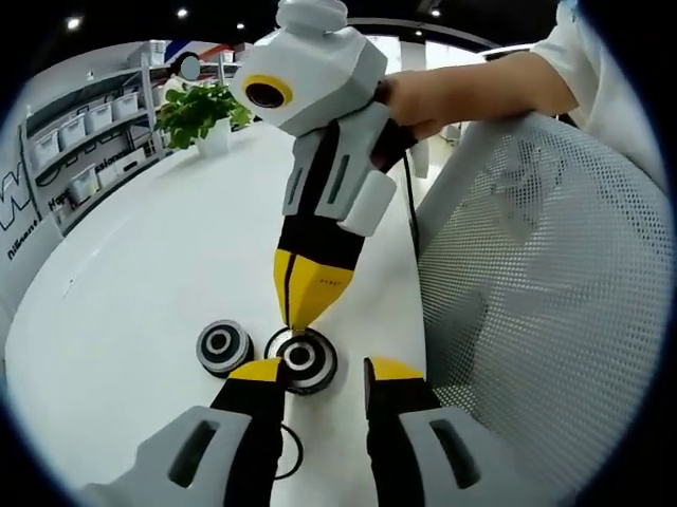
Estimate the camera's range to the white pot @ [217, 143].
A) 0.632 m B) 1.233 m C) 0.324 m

A) 0.632 m

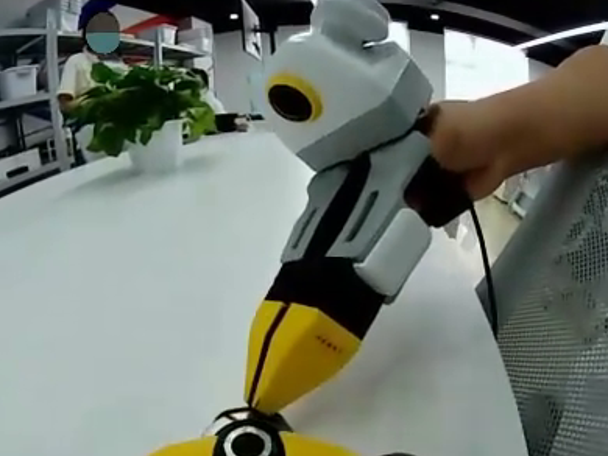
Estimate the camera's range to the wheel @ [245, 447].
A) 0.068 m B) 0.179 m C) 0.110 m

C) 0.110 m

